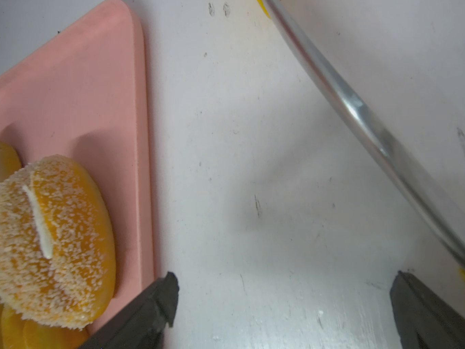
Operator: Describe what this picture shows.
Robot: A bun with a pale, grainy coating sits in a pink tray on a scuffed white surface, with a shiny metallic bar or rim on the right and dark gripper fingers at the bottom.
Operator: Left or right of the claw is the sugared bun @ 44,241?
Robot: Left.
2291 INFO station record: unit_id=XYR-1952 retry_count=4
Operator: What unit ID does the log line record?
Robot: The unit ID is XYR-1952.
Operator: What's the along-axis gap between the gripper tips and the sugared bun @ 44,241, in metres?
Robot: 0.03m.
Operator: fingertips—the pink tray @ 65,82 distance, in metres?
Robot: 0.25m.
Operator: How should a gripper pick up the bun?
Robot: Grip it gently by its sides so it isn't squashed and the coating stays on.
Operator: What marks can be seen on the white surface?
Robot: Small dark scuffs and scratches
